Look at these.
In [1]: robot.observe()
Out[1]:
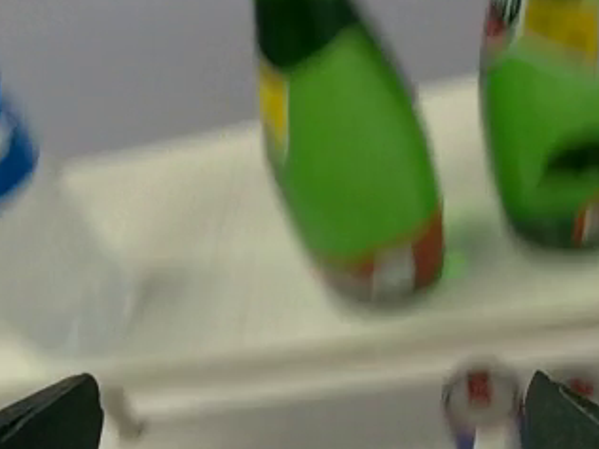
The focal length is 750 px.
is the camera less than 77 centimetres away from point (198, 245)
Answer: Yes.
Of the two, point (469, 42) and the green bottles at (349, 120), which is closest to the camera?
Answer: The green bottles at (349, 120).
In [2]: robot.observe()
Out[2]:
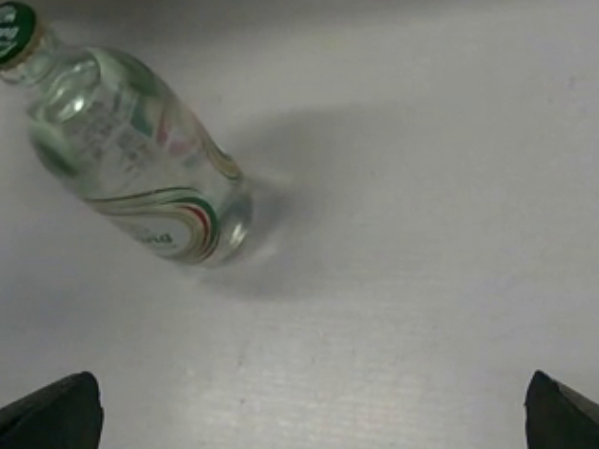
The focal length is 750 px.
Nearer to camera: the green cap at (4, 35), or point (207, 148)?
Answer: The green cap at (4, 35).
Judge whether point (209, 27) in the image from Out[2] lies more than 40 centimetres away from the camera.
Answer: Yes.
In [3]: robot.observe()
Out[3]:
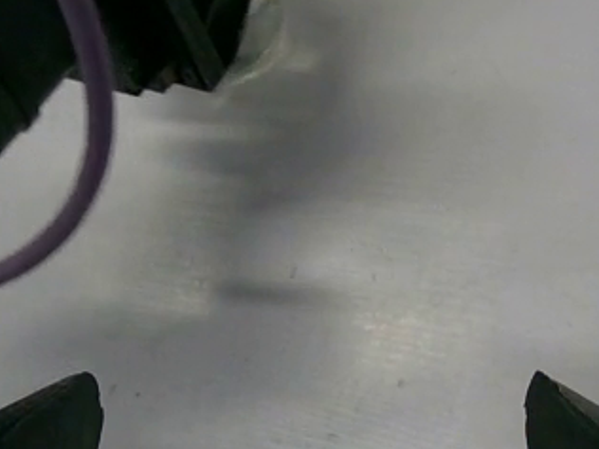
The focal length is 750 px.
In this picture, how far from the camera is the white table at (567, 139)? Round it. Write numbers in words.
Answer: Thirty-two centimetres.
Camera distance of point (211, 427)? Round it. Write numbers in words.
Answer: Thirty-four centimetres.
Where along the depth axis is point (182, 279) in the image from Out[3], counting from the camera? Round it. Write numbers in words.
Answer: Thirty-seven centimetres.
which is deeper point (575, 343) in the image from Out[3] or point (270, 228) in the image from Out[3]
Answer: Point (270, 228) in the image from Out[3].
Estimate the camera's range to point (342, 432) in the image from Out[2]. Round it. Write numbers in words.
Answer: Thirty-five centimetres.
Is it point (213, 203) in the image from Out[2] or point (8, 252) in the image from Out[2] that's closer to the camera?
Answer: Point (213, 203) in the image from Out[2].
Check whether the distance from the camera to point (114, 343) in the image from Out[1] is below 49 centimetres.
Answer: Yes.
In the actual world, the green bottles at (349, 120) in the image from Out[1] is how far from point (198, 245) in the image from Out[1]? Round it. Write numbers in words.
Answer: Eighteen centimetres.
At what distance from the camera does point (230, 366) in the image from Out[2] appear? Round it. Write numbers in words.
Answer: Thirty-eight centimetres.
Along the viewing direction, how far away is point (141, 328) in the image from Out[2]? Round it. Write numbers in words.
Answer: Forty-one centimetres.
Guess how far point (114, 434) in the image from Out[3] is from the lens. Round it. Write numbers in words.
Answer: Thirty-six centimetres.
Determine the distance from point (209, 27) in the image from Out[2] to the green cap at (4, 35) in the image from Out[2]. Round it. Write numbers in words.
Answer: Twenty-two centimetres.
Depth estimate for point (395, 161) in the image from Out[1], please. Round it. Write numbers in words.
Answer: Twenty-nine centimetres.
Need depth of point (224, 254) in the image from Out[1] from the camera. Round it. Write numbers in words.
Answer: Forty-two centimetres.
